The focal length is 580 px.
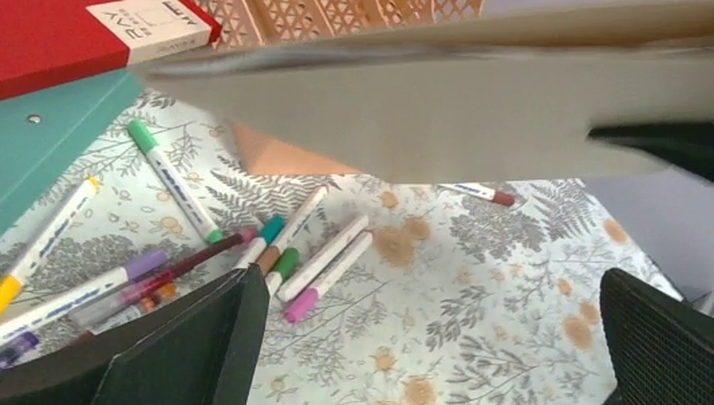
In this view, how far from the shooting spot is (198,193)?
47.9cm

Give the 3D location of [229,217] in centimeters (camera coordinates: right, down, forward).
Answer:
(-9.9, 1.2, 47.8)

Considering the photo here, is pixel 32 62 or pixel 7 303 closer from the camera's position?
pixel 7 303

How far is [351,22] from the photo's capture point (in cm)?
69.4

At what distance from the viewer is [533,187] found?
0.711 meters

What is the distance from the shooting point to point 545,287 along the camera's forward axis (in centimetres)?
59.9

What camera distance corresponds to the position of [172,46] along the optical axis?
20.55 inches

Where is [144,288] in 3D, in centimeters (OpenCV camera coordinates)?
(-13.7, 5.7, 40.0)

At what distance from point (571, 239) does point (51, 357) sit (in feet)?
2.163

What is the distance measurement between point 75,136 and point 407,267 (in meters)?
0.284

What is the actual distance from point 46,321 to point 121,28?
9.85 inches

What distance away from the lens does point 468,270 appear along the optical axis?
56.1cm

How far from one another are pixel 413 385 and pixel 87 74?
35.0 centimetres

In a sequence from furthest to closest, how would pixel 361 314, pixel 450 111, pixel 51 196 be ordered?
pixel 361 314
pixel 51 196
pixel 450 111

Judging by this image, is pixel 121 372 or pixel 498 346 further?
pixel 498 346

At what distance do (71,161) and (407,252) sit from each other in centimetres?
28.0

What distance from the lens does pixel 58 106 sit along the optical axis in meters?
0.451

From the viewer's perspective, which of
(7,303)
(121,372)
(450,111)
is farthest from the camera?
(7,303)

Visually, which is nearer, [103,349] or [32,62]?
[103,349]

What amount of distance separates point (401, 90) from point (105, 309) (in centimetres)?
25.8

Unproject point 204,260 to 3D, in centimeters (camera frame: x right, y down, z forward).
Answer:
(-10.9, 4.3, 44.1)

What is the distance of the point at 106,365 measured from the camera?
0.087 metres

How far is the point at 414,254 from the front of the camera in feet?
1.781
